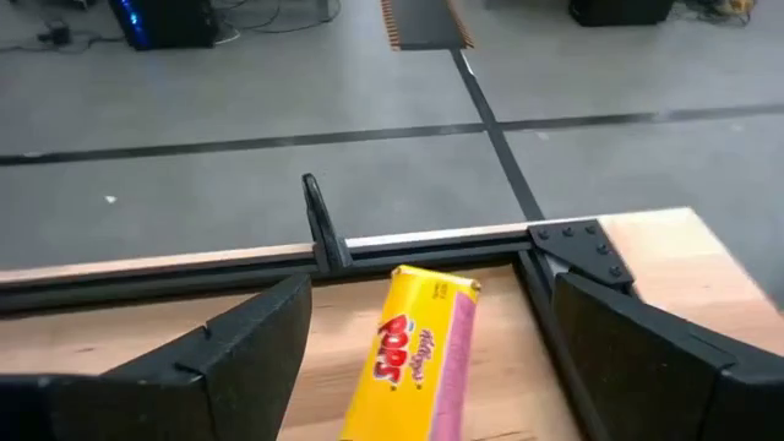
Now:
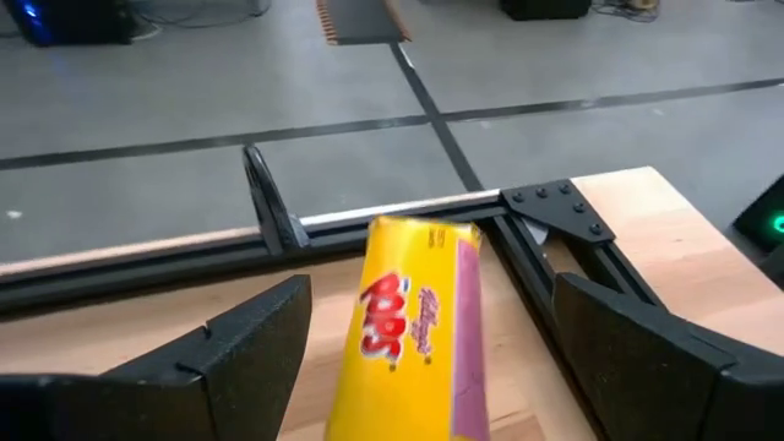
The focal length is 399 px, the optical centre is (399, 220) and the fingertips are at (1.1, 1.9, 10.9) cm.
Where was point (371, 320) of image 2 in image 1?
[383, 350]
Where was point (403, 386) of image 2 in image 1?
[399, 403]
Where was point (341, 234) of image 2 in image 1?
[380, 258]
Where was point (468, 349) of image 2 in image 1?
[451, 381]
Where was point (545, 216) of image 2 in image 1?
[567, 254]
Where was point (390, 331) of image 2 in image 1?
[395, 360]
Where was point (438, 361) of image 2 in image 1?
[426, 388]
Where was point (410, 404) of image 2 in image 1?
[399, 416]
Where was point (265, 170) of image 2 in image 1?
[319, 197]
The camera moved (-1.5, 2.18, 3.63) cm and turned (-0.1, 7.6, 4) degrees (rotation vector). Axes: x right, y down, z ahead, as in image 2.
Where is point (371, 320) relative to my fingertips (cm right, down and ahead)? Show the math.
Same point in image 1: (383, 350)
Lens distortion: small
With the camera's turn undone = (383, 350) rotated by (0.1, -7.6, -4) degrees = (339, 354)
Disparity in y = 354 − 320 = 34 px
Pixels from centre = 354 − 220 = 134 px
Depth = (focal length × move down − pixels from centre × move ahead) ÷ disparity = (399 × 2.18 − 134 × 3.63) ÷ 34 = (869.82 − 486.42) ÷ 34 = 383.4 ÷ 34 = 11.3 cm
Right of the camera = (x − centre x) × depth ÷ focal length = (371 − 399) × 11.3 ÷ 399 = -0.8 cm
Down from the camera = (y − centre y) × depth ÷ focal length = (320 − 220) × 11.3 ÷ 399 = 2.8 cm
Offset = (right, down, depth) − fingertips = (-0.8, 2.8, 11.3) − (1.1, 1.9, 10.9) = (-1.9, 0.9, 0.4) cm
Between the fingers? maybe
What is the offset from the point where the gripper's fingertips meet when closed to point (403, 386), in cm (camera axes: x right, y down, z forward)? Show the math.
Same point in image 1: (399, 403)
Lens distortion: small
With the camera's turn undone = (399, 403) rotated by (0.1, -7.6, -4) degrees = (359, 405)
Disparity in x = 359 − 403 = -44 px
Pixels from centre = 359 − 399 = -40 px
Depth = (focal length × move right − pixels from centre × move ahead) ÷ disparity = (399 × (-1.5) − (-40) × 3.63) ÷ (-44) = (-598.5 − (-145.2)) ÷ (-44) = -453.3 ÷ (-44) = 10.3 cm
Right of the camera = (x − centre x) × depth ÷ focal length = (403 − 399) × 10.3 ÷ 399 = 0.1 cm
Down from the camera = (y − centre y) × depth ÷ focal length = (386 − 220) × 10.3 ÷ 399 = 4.3 cm
Offset = (right, down, depth) − fingertips = (0.1, 4.3, 10.3) − (1.1, 1.9, 10.9) = (-1.0, 2.4, -0.6) cm
Between the fingers? no
